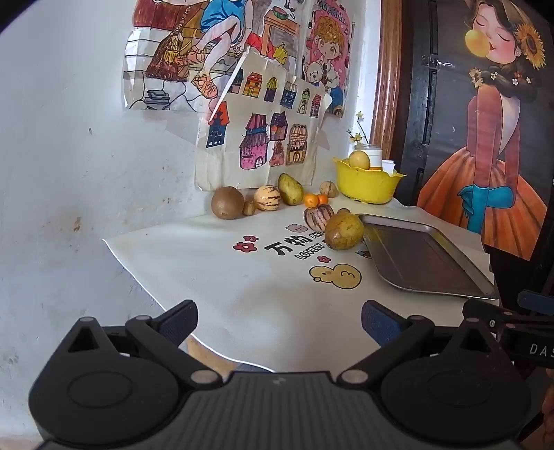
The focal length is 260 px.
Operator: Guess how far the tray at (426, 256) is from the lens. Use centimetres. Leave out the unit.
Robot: 38.7
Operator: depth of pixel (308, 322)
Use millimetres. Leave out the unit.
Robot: 217
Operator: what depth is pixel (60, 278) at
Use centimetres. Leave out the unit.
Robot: 25.3
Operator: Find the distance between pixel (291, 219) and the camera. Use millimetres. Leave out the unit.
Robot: 470
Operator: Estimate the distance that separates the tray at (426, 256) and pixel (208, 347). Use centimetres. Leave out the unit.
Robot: 37.4
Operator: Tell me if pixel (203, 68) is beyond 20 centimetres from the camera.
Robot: Yes.
